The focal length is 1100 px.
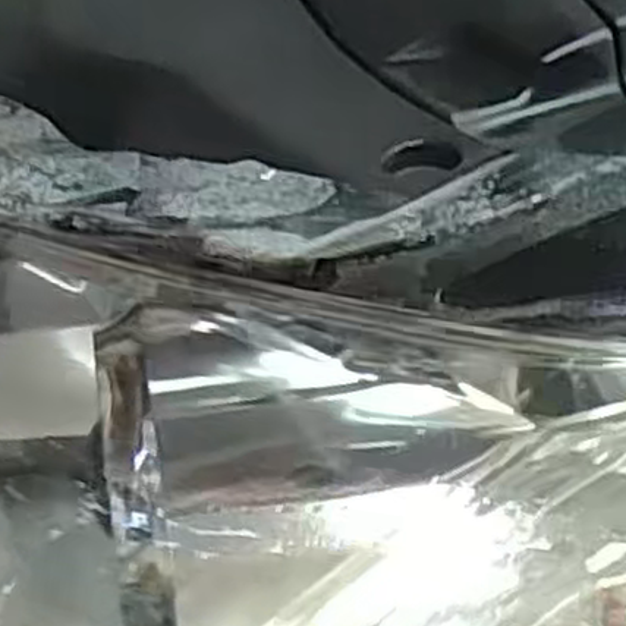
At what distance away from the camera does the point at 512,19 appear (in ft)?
1.50

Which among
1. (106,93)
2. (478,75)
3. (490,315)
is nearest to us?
(490,315)

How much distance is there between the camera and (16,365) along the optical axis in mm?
470

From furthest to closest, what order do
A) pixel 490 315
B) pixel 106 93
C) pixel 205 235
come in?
pixel 106 93, pixel 205 235, pixel 490 315

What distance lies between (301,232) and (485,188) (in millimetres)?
67

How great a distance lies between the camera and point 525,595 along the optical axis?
0.31m

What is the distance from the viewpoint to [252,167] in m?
0.42

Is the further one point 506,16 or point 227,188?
point 506,16

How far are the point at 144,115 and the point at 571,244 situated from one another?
0.851ft

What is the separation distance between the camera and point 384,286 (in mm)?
340

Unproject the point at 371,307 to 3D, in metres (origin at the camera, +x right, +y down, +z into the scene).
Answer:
(0.018, -0.002, 0.327)

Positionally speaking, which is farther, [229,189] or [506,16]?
[506,16]

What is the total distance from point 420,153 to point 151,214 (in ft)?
0.34

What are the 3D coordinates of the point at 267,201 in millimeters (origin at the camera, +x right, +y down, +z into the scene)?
(-16, -40, 399)

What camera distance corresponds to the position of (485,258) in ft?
1.04

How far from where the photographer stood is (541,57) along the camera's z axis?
435 millimetres

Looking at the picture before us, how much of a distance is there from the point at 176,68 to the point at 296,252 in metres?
0.20

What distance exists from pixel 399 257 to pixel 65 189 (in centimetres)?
18.2

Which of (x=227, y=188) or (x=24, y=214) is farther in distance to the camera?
(x=24, y=214)

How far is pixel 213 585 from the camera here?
34.4 cm

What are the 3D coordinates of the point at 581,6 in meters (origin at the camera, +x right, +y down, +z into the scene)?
(0.108, -0.123, 0.438)

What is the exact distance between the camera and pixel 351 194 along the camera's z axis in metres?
0.39

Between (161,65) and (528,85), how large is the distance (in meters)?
0.18
